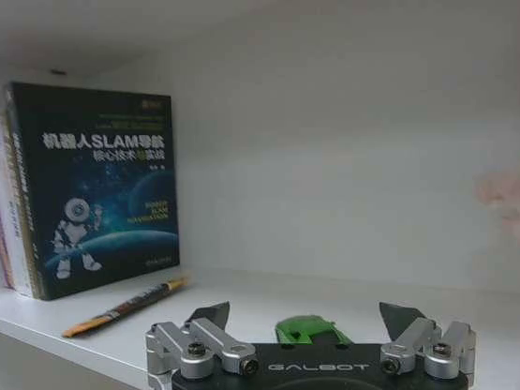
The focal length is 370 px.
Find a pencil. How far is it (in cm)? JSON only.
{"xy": [128, 306], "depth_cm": 37.4}
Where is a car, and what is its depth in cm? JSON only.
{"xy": [309, 330], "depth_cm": 25.8}
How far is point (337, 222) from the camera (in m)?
0.420
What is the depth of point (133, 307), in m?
0.377
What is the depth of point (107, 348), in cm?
30.2
